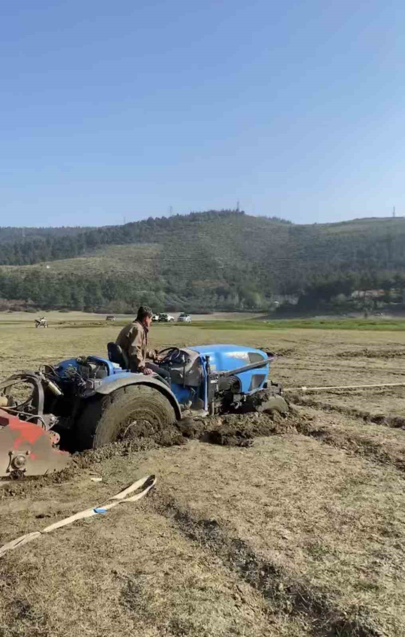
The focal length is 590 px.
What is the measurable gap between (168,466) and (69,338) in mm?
22910

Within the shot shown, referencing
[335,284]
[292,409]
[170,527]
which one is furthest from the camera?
[335,284]

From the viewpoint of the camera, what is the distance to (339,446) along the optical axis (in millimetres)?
7078

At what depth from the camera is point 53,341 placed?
25.8 metres

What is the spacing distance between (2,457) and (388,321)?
1696 inches

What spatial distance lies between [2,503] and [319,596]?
2759mm

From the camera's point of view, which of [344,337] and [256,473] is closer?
[256,473]

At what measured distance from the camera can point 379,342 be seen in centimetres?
2467

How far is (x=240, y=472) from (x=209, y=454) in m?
0.74

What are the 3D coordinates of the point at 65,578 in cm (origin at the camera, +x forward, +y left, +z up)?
(358, 84, -159)

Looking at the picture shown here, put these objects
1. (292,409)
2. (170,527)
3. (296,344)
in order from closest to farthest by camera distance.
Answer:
(170,527) < (292,409) < (296,344)

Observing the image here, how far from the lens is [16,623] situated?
3096mm

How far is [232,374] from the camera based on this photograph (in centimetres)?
799

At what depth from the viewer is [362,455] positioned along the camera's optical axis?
263 inches

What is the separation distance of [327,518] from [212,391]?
3.28 m

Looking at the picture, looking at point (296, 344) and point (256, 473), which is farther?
point (296, 344)

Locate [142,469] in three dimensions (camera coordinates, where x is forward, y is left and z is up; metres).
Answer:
(5.80, 0.59, -1.50)

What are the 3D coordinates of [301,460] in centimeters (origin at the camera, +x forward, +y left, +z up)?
(634, -108, -153)

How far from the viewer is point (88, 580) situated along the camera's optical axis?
355cm

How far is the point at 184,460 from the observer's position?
6.20 m

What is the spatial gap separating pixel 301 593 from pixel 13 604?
64.8 inches

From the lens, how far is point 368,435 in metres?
7.80

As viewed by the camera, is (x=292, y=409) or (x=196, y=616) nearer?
(x=196, y=616)
